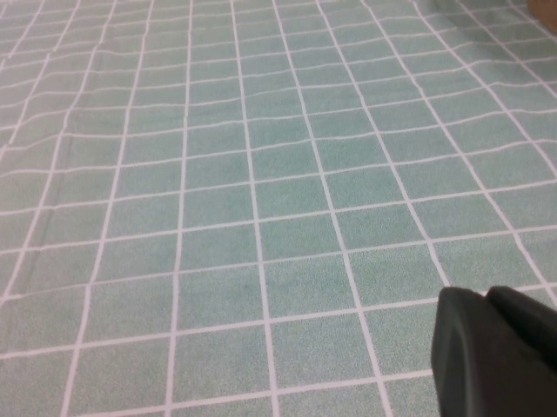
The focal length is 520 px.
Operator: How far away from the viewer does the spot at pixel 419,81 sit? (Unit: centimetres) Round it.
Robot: 41 centimeters
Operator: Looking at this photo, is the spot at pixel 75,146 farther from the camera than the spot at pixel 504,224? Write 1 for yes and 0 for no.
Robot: 1
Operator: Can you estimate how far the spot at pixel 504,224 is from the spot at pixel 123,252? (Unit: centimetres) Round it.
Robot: 21 centimeters
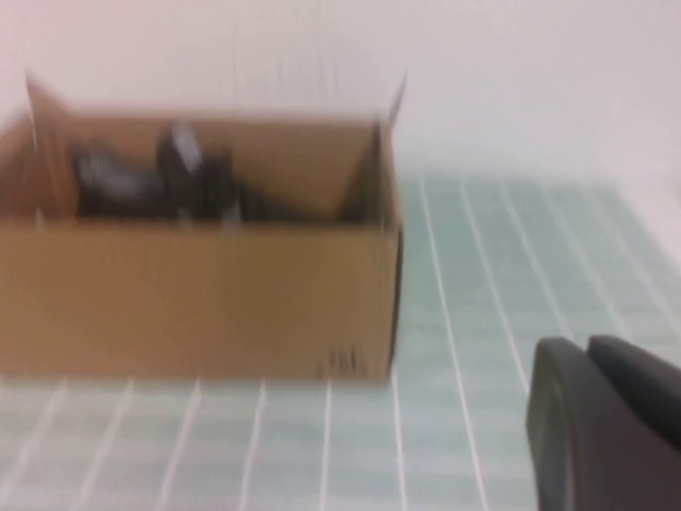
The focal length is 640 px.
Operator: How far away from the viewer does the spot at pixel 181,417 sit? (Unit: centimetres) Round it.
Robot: 50 centimeters
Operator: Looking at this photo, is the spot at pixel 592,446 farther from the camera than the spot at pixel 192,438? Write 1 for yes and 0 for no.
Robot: 0
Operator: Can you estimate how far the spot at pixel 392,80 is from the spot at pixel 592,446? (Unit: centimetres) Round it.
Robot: 66 centimeters
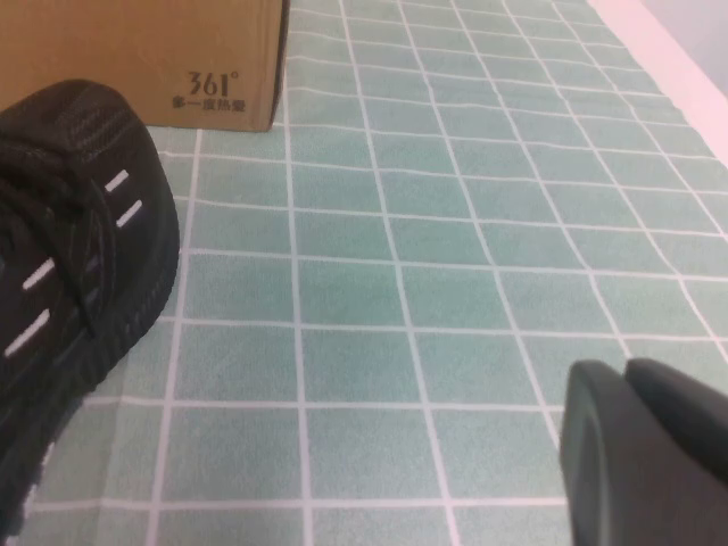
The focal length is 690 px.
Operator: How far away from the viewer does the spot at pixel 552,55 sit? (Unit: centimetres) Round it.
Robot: 54 centimeters
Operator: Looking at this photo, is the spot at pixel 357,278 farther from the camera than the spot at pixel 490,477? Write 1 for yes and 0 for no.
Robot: 1
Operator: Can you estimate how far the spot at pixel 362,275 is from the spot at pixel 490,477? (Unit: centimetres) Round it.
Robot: 11 centimeters
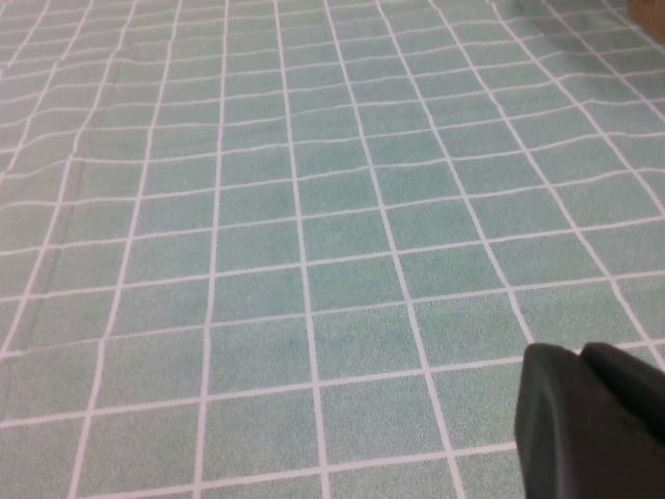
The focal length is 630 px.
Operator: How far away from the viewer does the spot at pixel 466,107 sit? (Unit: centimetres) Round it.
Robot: 41 centimeters
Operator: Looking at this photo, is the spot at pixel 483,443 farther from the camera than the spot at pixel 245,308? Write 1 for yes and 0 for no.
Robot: 0
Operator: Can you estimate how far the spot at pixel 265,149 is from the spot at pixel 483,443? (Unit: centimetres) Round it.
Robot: 23 centimeters
